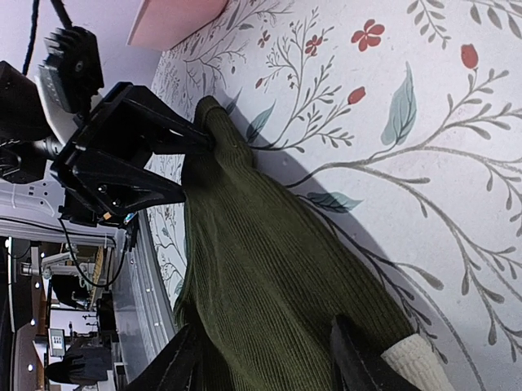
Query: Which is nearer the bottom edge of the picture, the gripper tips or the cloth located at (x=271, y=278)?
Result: The gripper tips are closer to the bottom edge than the cloth located at (x=271, y=278).
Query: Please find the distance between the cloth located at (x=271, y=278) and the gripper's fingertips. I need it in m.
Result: The Euclidean distance from the gripper fingertips to the cloth located at (x=271, y=278) is 0.034m.
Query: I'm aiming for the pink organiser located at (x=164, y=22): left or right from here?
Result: To line up with the pink organiser, the gripper must shift left.
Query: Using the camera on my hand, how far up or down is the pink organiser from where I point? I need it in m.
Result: Measured in the wrist cam image, the pink organiser's vertical distance from the end effector's aim line is 0.157m up.
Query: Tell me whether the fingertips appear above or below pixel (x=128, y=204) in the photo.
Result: The fingertips appear below pixel (x=128, y=204) in the photo.
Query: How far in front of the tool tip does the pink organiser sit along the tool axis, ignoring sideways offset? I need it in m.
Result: The along-axis distance from the fingertips to the pink organiser works out to 0.282m.
